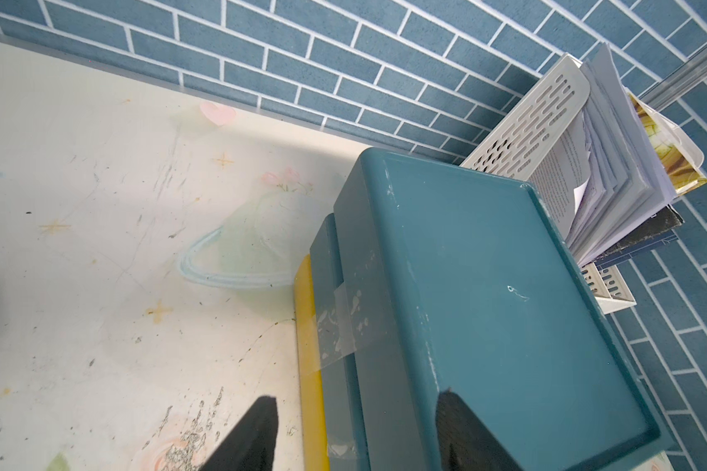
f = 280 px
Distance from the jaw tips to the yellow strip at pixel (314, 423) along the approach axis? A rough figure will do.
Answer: Roughly 0.10 metres.
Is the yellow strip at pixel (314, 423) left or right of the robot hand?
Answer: I'd say left.
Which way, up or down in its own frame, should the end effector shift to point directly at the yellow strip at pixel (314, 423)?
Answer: Go down.
